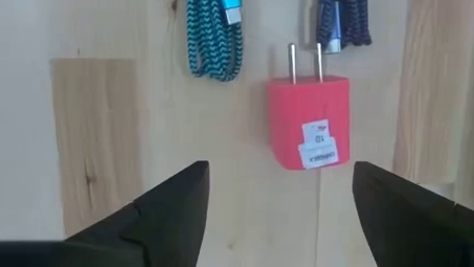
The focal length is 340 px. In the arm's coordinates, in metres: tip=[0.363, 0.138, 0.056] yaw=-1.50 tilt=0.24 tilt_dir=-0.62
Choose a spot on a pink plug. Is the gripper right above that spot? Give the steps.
Pink plug: at (309, 120)
Where the gripper would land: (251, 128)
Offset right in the image ≈ 0.020 m
Offset up in the image ≈ 0.010 m
Image right, in the arm's axes = (cos(yaw), sin(yaw)) = (cos(-1.50), sin(-1.50)) = (0.071, -0.997)
Image up, in the arm's axes = (-sin(yaw), cos(yaw)) = (0.997, 0.071)
Move = offset right × image right + offset up × image up = 0.020 × (0.071, -0.997) + 0.010 × (0.997, 0.071) = (0.011, -0.019) m
Goal = tip + move = (0.363, 0.138) + (0.011, -0.019) = (0.374, 0.119) m
Distance to move = √(0.011² + (-0.019)²) = 0.022 m
Lined up (within 0.02 m)? 0.022 ≥ 0.02, so no
